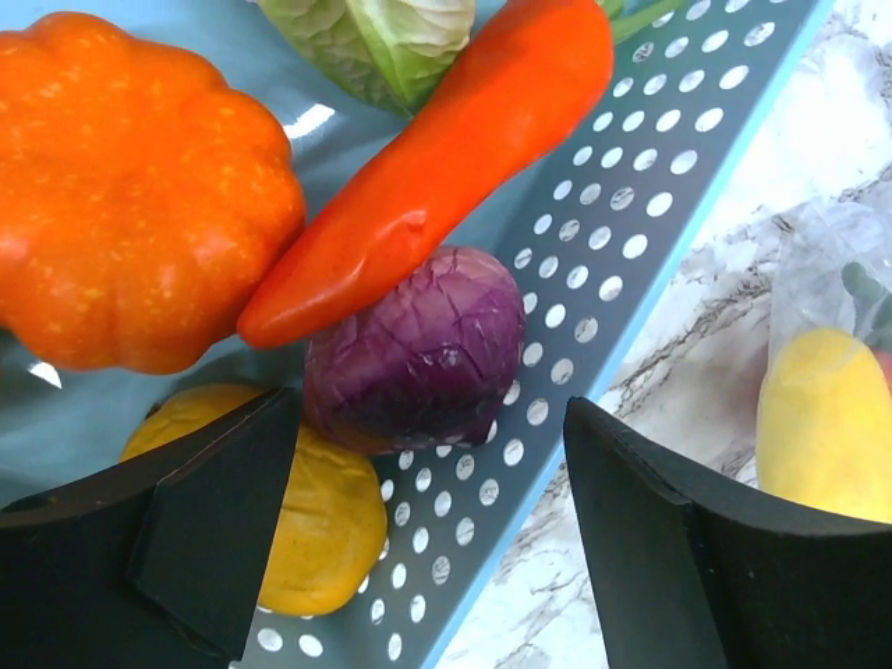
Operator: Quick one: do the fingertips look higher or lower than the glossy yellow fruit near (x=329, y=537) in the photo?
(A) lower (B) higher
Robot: B
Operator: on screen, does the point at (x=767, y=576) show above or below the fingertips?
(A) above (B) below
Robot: B
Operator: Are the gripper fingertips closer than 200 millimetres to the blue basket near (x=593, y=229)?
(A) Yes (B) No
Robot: A
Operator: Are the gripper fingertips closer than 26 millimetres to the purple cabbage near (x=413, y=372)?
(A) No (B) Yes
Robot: B
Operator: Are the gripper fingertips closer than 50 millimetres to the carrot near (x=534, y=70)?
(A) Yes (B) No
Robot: B
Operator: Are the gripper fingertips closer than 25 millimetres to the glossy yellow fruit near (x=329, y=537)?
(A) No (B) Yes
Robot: A
